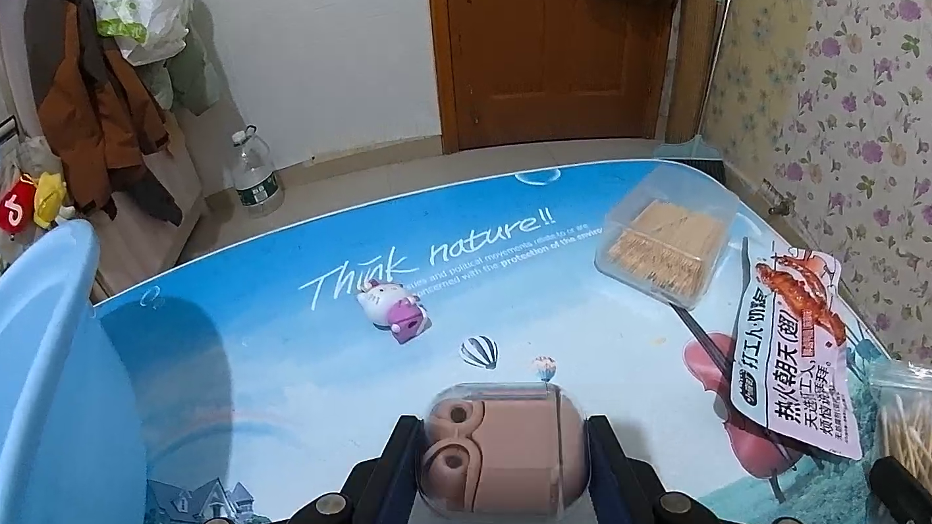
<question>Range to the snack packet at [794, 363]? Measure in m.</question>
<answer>0.161 m</answer>
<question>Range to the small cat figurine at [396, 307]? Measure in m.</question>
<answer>0.178 m</answer>
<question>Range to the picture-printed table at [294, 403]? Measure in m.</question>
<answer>0.162 m</answer>
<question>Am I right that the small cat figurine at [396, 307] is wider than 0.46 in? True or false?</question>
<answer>True</answer>
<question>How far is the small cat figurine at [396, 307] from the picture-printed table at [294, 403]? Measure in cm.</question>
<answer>6.5 cm</answer>
